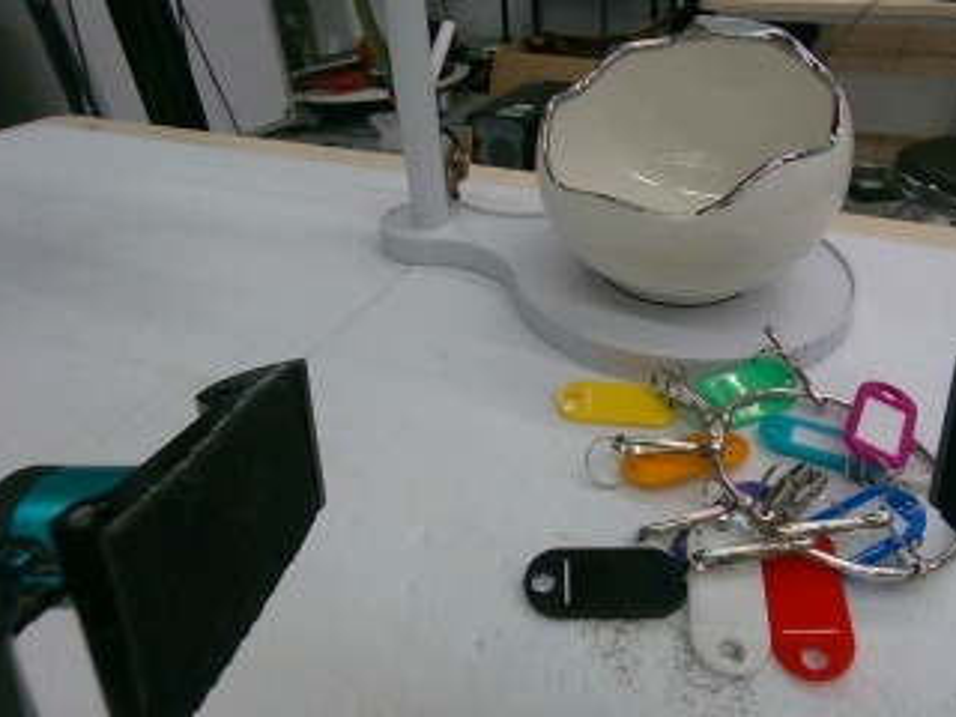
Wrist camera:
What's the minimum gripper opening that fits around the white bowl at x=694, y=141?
roughly 126 millimeters
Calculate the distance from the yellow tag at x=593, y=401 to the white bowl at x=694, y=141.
roughly 152 millimeters
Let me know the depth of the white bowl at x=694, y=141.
roughly 324 millimeters
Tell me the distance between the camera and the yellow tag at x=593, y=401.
roughly 257 millimeters
